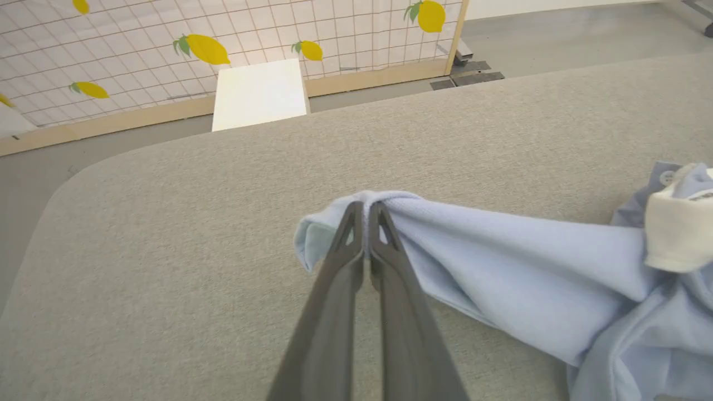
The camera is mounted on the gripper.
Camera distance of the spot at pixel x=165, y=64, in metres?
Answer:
0.683
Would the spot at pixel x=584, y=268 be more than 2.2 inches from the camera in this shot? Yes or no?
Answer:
yes
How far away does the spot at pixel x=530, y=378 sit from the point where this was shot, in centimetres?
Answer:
17.6
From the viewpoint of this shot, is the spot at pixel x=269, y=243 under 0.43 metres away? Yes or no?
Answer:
yes
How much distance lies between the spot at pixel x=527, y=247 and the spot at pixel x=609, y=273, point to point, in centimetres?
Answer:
5.0
